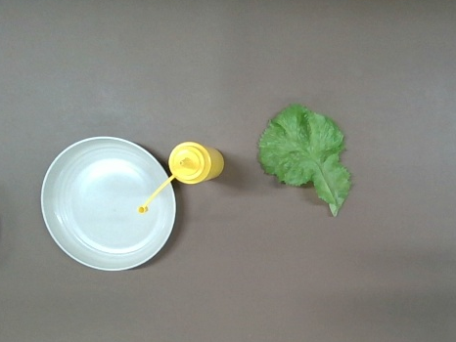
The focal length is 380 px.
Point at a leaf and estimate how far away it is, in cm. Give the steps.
Position in the image: (305, 154)
Opposite edges: (267, 126), (350, 179)
Size in pixels = √((350 - 267)² + (179 - 126)²) = 98 px
Physical size ≈ 14.6 cm
Depth = focal length · physical size / size in pixels = 380 · 14.6 / 98 = 56.6 cm
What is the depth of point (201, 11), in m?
0.539
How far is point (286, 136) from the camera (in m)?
0.554
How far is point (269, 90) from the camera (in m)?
0.554
